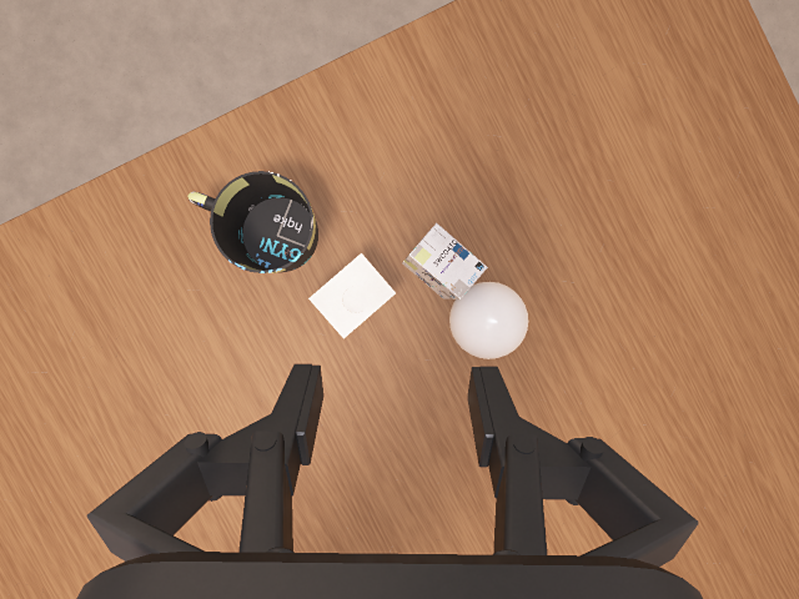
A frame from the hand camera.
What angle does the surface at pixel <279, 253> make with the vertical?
90°.
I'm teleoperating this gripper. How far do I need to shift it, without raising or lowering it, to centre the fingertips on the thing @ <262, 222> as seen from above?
12.6 centimetres.
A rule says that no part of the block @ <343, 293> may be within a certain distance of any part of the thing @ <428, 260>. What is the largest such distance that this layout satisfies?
2.5 centimetres.
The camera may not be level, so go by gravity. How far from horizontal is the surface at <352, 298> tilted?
1°.
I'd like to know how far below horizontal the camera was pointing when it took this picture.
86°.
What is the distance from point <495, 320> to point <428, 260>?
7.7 centimetres.
